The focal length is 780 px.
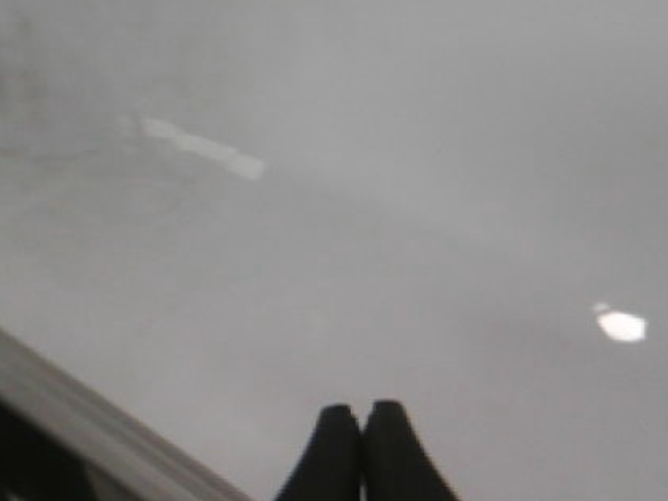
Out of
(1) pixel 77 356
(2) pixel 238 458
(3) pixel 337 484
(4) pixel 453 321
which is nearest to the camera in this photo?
(3) pixel 337 484

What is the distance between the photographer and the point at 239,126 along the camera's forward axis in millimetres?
243

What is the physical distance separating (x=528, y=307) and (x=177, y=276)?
0.348ft

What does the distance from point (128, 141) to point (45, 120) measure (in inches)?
1.42

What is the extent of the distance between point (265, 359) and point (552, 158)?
0.098m

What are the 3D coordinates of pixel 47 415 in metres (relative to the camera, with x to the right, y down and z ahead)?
(-0.093, 0.053, 0.258)

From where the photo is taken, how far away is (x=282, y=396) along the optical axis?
0.734ft

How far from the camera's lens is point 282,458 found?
225 millimetres

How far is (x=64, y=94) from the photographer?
27.0cm

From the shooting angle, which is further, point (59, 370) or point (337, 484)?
point (59, 370)

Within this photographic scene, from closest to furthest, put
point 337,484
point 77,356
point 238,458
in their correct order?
point 337,484 < point 238,458 < point 77,356

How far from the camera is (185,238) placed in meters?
0.240

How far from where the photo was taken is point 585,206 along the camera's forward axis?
19.6 centimetres

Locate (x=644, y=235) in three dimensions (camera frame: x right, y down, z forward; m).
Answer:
(0.077, -0.004, 0.191)

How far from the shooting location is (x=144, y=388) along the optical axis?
0.246 m

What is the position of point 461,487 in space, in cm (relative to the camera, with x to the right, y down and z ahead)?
(3.3, 6.1, 20.0)

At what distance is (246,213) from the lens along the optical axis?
0.238m

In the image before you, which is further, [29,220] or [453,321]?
[29,220]

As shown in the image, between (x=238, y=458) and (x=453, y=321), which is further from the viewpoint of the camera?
(x=238, y=458)

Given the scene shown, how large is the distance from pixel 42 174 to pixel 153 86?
4.9 centimetres

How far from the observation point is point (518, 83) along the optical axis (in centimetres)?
20.0

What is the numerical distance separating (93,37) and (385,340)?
145mm

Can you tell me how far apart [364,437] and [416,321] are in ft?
0.360
